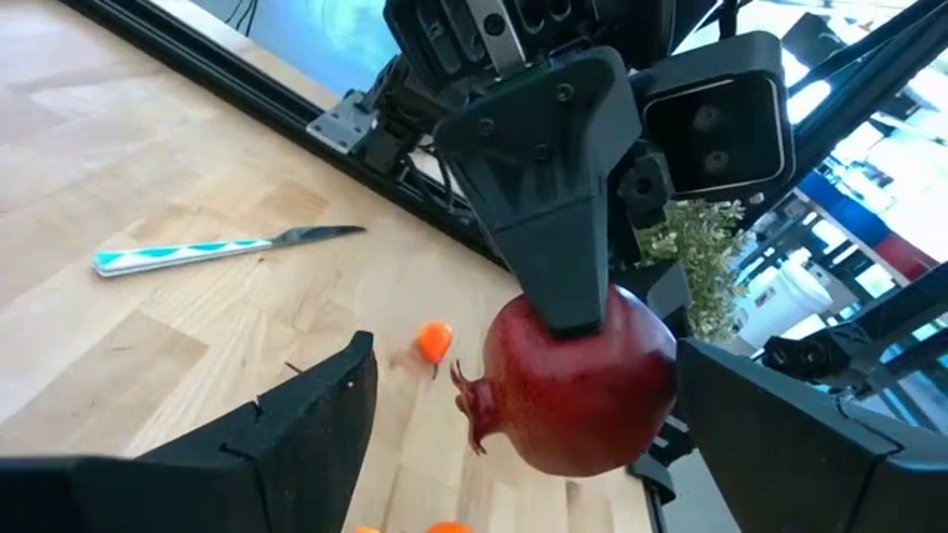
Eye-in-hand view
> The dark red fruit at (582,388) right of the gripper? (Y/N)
Y
